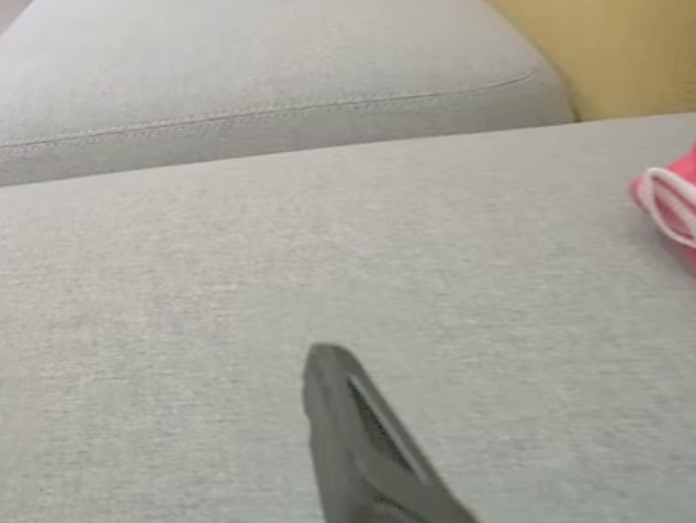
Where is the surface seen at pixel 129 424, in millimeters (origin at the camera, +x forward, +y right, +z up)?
(216, -63, -48)

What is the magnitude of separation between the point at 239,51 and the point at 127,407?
48.7 centimetres

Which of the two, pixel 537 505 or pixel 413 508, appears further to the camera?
pixel 537 505

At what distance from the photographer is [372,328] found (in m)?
0.260

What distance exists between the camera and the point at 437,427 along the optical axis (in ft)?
0.725

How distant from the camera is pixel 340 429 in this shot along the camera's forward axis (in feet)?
0.296

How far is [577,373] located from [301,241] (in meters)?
0.115

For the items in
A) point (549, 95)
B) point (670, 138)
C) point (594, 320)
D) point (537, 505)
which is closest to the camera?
point (537, 505)

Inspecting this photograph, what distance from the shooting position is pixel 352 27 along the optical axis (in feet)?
2.234

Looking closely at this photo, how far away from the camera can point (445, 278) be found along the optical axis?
11.29 inches

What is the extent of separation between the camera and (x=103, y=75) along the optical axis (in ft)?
2.080

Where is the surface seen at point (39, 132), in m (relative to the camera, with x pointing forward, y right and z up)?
(0.587, -0.245, 0.107)

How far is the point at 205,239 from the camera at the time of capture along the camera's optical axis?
316 millimetres

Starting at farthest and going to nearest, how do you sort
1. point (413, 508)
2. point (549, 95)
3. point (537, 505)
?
point (549, 95) > point (537, 505) > point (413, 508)

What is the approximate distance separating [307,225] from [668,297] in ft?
0.423

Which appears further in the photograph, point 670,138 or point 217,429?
point 670,138

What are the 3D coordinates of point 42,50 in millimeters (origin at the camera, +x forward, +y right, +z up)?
(695, -286, 204)

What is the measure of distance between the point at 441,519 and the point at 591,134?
0.374 m

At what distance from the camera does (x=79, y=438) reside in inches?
8.27

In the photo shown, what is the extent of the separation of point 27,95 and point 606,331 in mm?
523

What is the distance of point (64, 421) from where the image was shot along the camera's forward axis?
216 mm

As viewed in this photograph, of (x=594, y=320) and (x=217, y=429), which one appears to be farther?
(x=594, y=320)

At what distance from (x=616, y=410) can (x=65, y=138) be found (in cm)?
48.0
